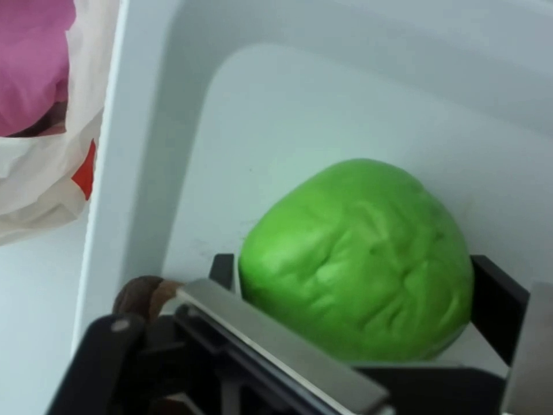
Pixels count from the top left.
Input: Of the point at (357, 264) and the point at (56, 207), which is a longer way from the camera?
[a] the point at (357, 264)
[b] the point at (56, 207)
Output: b
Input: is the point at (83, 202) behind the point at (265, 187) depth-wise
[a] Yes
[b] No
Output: a
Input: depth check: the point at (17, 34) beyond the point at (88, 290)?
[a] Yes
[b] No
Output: a
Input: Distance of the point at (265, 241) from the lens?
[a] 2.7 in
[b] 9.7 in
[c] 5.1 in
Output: c
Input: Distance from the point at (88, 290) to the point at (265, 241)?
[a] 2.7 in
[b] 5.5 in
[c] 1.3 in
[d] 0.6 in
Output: b
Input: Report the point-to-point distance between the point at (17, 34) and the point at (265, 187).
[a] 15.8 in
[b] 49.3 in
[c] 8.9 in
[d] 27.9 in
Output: c
